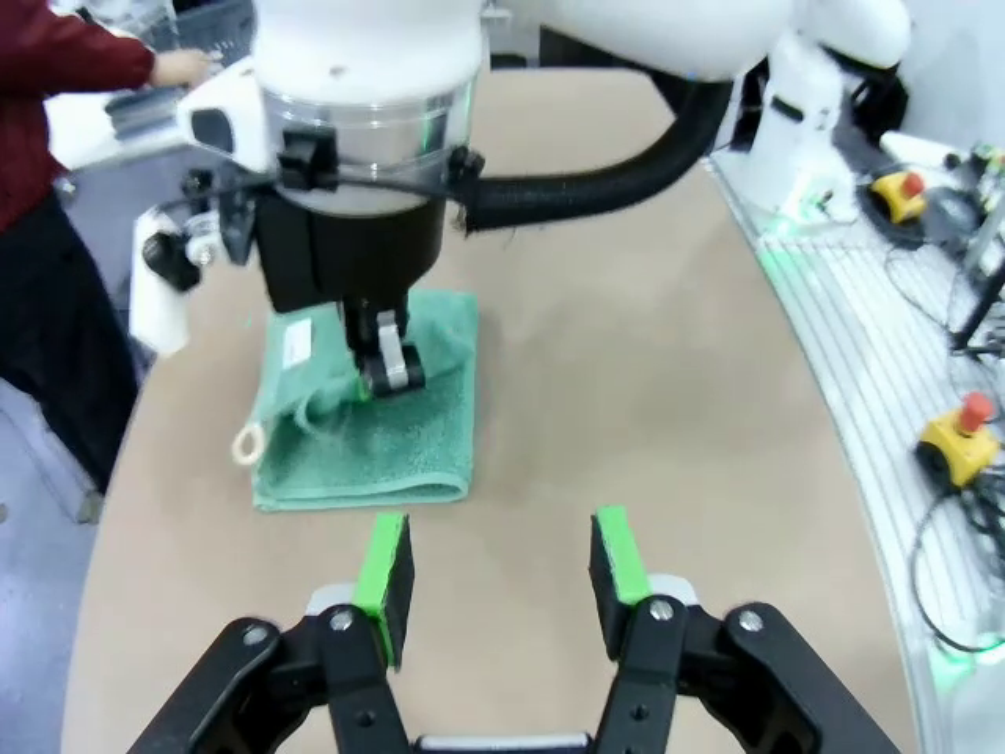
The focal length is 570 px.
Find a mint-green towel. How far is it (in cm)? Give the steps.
Position in the image: (343, 448)
Edge pixels: (256, 400), (475, 400)
Size in the image = 475 − 256 = 219 px
Real size ≈ 16.8 cm
Depth = focal length × real size / size in the image = 570 × 16.8 / 219 = 43.7 cm
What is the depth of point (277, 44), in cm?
15.4
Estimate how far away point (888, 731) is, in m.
0.262
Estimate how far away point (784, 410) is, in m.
0.423
